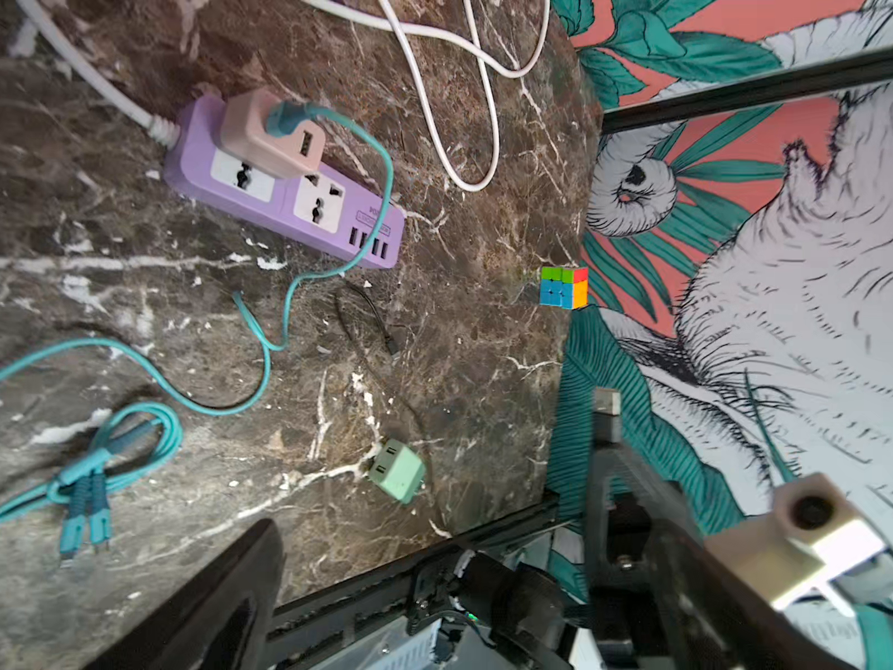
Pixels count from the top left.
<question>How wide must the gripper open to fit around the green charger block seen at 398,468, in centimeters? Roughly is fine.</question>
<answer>5cm.</answer>
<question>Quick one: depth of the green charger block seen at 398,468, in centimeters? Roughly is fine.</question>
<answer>35cm.</answer>
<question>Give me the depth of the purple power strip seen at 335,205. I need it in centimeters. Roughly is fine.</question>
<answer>27cm.</answer>
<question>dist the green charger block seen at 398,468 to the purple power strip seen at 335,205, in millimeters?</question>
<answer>224mm.</answer>
